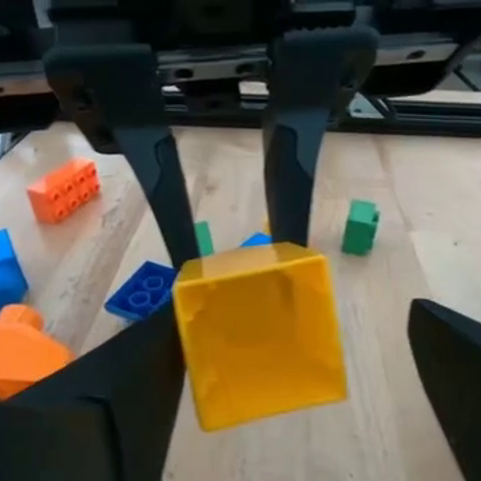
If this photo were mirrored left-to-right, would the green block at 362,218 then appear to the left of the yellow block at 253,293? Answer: yes
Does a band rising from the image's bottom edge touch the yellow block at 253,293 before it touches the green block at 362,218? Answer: yes
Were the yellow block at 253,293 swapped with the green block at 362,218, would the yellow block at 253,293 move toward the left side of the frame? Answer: no
